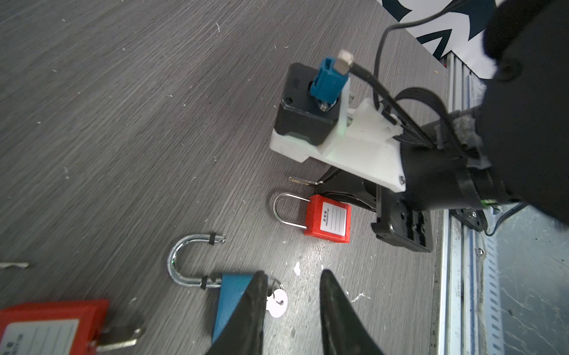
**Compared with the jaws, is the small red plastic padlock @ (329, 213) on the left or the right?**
right

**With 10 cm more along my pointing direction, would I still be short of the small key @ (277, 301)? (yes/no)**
no

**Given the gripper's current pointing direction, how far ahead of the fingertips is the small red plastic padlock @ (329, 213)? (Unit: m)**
0.103 m

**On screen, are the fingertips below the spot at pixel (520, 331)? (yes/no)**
no

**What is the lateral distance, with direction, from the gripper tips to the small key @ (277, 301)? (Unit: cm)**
left: 1.1 cm

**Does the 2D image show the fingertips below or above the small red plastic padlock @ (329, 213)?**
below

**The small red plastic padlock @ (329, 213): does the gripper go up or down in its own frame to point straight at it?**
down

